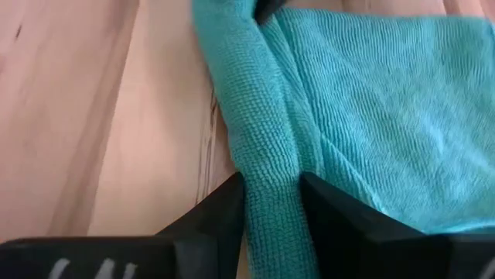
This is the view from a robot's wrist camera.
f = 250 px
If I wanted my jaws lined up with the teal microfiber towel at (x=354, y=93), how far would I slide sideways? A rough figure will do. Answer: 45 mm to the right
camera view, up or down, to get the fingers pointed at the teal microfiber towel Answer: Up
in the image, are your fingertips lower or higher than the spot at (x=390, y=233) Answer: Higher
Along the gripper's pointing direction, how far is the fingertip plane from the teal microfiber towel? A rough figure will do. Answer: About 38 mm
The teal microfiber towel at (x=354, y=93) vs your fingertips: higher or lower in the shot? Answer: Higher
